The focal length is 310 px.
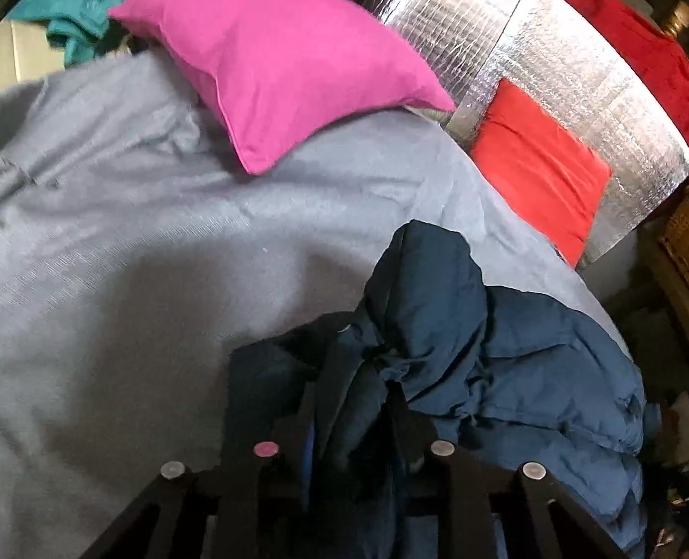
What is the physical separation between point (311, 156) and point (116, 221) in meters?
0.229

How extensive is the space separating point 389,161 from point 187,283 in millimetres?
285

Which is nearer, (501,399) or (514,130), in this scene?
(501,399)

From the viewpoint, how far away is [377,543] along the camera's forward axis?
72 mm

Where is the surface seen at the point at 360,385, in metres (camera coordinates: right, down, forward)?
(0.006, 0.038, 0.106)

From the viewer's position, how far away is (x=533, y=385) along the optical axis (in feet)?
0.424

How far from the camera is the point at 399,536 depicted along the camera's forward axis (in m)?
0.077

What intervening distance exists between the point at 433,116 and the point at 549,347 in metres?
0.785

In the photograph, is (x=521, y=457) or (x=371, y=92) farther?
(x=371, y=92)

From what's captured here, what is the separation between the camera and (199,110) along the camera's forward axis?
0.945 feet

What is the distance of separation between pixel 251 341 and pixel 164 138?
0.269 metres

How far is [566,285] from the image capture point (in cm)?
46.3

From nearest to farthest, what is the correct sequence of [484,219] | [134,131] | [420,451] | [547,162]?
[420,451] → [134,131] → [484,219] → [547,162]

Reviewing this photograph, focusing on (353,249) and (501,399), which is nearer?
(501,399)

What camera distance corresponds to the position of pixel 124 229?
0.170 m

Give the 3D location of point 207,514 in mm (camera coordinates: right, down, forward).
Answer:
(-38, 62, 58)

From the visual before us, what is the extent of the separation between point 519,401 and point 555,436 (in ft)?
0.098

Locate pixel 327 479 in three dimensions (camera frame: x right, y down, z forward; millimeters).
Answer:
(-6, 66, 86)

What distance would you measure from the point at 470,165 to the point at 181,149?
42.2 centimetres

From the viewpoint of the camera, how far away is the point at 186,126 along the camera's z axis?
0.943 feet

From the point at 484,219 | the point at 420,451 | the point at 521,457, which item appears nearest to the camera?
the point at 420,451

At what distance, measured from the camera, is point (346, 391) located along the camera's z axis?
0.339 ft

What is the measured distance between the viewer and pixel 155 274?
0.168 m
